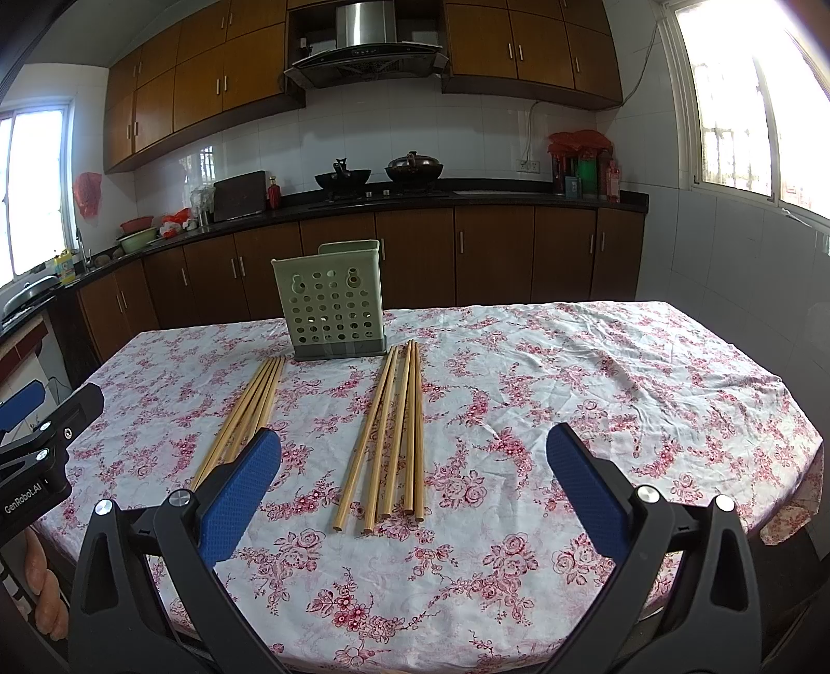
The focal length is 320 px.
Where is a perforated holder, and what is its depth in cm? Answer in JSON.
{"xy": [330, 293], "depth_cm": 38.0}
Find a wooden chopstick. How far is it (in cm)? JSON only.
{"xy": [358, 452], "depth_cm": 26.4}
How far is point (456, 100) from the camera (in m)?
1.63
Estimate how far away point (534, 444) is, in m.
0.26
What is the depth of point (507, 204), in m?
1.43
